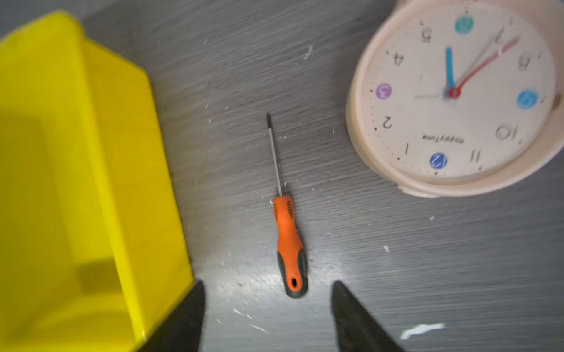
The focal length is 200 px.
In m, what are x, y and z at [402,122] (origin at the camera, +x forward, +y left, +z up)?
(0.131, -0.085, 0.032)

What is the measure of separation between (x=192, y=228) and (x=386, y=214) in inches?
7.45

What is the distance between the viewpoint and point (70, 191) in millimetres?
240

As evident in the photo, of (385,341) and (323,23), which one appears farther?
(323,23)

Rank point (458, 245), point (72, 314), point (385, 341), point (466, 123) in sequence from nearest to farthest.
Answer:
point (385, 341) → point (466, 123) → point (458, 245) → point (72, 314)

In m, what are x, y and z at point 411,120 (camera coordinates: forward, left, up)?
(0.130, -0.090, 0.034)

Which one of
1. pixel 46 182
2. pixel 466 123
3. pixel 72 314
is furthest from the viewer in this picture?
pixel 46 182

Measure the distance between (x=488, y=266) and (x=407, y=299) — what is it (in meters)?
0.07

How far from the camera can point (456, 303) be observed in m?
0.16

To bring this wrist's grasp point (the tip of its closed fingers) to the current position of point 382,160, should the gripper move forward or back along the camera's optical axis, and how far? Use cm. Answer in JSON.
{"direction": "forward", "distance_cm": 3.6}

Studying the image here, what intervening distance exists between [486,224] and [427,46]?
0.435 ft

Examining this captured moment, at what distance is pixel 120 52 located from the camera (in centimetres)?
21.4

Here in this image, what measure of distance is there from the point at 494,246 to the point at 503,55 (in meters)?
0.13

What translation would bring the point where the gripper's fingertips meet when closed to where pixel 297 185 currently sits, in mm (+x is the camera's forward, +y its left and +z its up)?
(88, -21, 41)

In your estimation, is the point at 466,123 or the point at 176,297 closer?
the point at 466,123

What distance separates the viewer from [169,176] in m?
0.21

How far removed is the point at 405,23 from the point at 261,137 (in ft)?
0.41

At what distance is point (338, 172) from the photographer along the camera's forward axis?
0.568ft

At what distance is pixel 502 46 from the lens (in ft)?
0.38

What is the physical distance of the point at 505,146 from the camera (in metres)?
0.12

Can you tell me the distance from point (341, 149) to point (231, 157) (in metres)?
0.10

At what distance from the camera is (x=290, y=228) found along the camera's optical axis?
172 millimetres

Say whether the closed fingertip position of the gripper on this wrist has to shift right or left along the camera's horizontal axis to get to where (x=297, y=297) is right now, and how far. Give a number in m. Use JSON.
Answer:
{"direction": "right", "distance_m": 0.020}

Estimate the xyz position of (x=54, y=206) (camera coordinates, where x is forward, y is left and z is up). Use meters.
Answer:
(0.234, 0.262, -0.036)

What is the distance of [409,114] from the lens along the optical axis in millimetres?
130

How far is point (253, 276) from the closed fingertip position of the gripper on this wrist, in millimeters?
118
